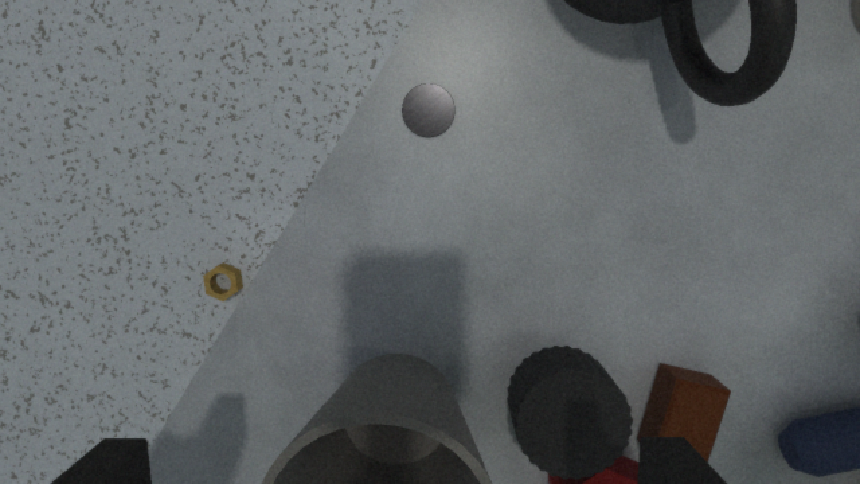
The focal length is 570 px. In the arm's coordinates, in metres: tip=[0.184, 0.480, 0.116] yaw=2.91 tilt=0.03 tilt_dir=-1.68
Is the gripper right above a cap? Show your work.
Cap: pixel (569, 413)
Spot straight below the gripper: (413, 328)
Gap right in the image ≈ 0.058 m
Gap up in the image ≈ -0.024 m
Image right, in the arm's axes = (cos(yaw), sin(yaw)) = (cos(2.91), sin(2.91)) = (-0.973, 0.230)
Image up, in the arm's axes = (-sin(yaw), cos(yaw)) = (-0.230, -0.973)
Move = gap right × image right + gap up × image up = 0.058 × (-0.973, 0.230) + (-0.024) × (-0.230, -0.973) = (-0.051, 0.037) m
Goal = tip + move = (0.184, 0.480) + (-0.051, 0.037) = (0.133, 0.517) m
Distance to move = √((-0.051)² + 0.037²) = 0.063 m
Lined up (within 0.02 m)? 0.063 ≥ 0.02, so no
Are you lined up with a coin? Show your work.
Coin: pixel (427, 110)
Spot straight below the gripper: (413, 328)
Gap right in the image ≈ 0.006 m
Gap up in the image ≈ 0.086 m
Image right, in the arm's axes = (cos(yaw), sin(yaw)) = (cos(2.91), sin(2.91)) = (-0.973, 0.230)
Image up, in the arm's axes = (-sin(yaw), cos(yaw)) = (-0.230, -0.973)
Move = gap right × image right + gap up × image up = 0.006 × (-0.973, 0.230) + 0.086 × (-0.230, -0.973) = (-0.026, -0.082) m
Goal = tip + move = (0.184, 0.480) + (-0.026, -0.082) = (0.158, 0.398) m
Distance to move = √((-0.026)² + (-0.082)²) = 0.086 m
Lined up (within 0.02 m)? 0.086 ≥ 0.02, so no
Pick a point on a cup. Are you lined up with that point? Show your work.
Cup: pixel (379, 447)
Spot straight below the gripper: (413, 328)
Gap right in the image ≈ -0.015 m
Gap up in the image ≈ -0.051 m
Image right, in the arm's axes = (cos(yaw), sin(yaw)) = (cos(2.91), sin(2.91)) = (-0.973, 0.230)
Image up, in the arm's axes = (-sin(yaw), cos(yaw)) = (-0.230, -0.973)
Move = gap right × image right + gap up × image up = -0.015 × (-0.973, 0.230) + (-0.051) × (-0.230, -0.973) = (0.026, 0.046) m
Goal = tip + move = (0.184, 0.480) + (0.026, 0.046) = (0.210, 0.526) m
Distance to move = √(0.026² + 0.046²) = 0.053 m
Lined up (within 0.02 m)? 0.053 ≥ 0.02, so no
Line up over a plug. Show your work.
Plug: pixel (823, 442)
Spot straight below the gripper: (413, 328)
Gap right in the image ≈ 0.156 m
Gap up in the image ≈ -0.040 m
Image right, in the arm's axes = (cos(yaw), sin(yaw)) = (cos(2.91), sin(2.91)) = (-0.973, 0.230)
Image up, in the arm's axes = (-sin(yaw), cos(yaw)) = (-0.230, -0.973)
Move = gap right × image right + gap up × image up = 0.156 × (-0.973, 0.230) + (-0.040) × (-0.230, -0.973) = (-0.143, 0.075) m
Goal = tip + move = (0.184, 0.480) + (-0.143, 0.075) = (0.041, 0.555) m
Distance to move = √((-0.143)² + 0.075²) = 0.161 m
Lined up before moving (within 0.02 m)? 0.161 ≥ 0.02, so no
